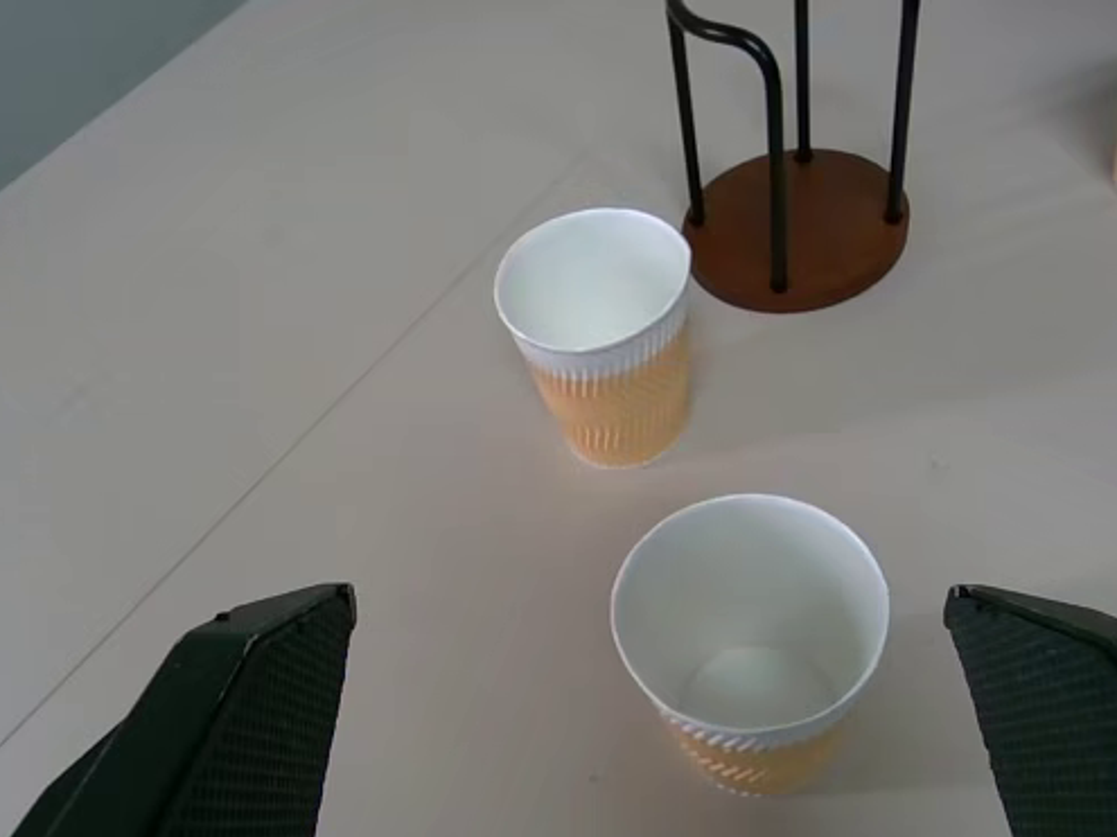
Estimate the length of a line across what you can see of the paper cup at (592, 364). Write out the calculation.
Real size: about 9.8 cm
Endpoints: (592, 210), (592, 461)
Size in the image = 461 - 210 = 251 px
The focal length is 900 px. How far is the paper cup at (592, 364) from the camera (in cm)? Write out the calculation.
Distance = focal length * real size / size in the image = 900 * 9.8 / 251 = 35.1 cm
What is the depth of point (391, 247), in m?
0.496
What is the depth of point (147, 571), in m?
0.415
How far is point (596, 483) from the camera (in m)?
0.378
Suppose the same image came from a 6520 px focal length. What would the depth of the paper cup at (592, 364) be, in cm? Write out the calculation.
Distance = focal length * real size / size in the image = 6520 * 9.8 / 251 = 254.6 cm
